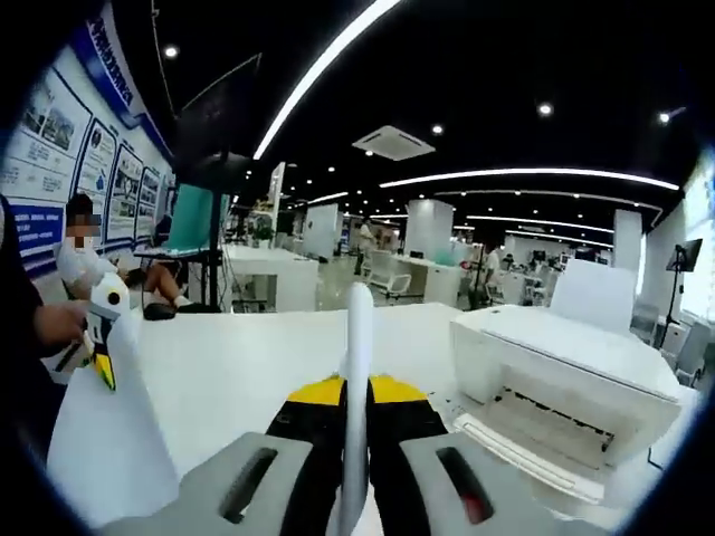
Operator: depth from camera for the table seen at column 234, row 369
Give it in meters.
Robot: It's roughly 0.349 m from the lens.
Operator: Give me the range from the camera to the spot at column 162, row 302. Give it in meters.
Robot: About 1.050 m.
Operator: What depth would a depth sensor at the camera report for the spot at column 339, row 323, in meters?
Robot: Depth: 0.661 m.
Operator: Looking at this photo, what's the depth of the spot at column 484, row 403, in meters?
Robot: The spot at column 484, row 403 sits about 0.299 m away.
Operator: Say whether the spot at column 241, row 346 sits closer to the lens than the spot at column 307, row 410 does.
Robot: nope
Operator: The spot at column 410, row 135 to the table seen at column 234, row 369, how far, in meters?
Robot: It's about 3.206 m.
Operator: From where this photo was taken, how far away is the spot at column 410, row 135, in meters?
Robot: About 2.691 m from the camera.
